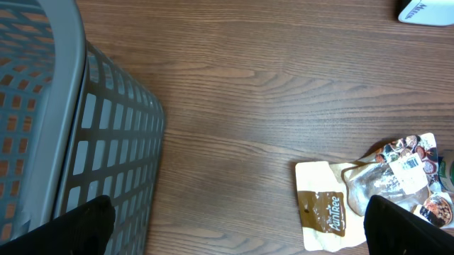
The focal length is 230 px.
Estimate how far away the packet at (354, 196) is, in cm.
32.3
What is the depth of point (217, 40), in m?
0.412
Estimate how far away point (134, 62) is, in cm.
42.7
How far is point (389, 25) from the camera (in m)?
0.381
